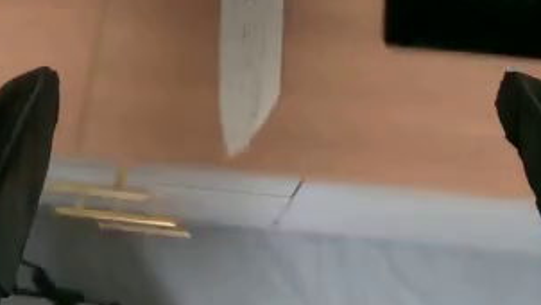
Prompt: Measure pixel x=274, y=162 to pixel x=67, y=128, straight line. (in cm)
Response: 14.4 cm.

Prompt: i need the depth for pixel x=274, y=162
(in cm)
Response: 40.4 cm.

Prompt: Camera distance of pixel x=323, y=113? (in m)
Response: 0.410 m.

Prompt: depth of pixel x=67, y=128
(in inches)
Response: 15.6 in.

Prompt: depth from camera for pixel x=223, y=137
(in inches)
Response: 15.8 in.

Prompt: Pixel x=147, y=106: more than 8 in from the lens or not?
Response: Yep.

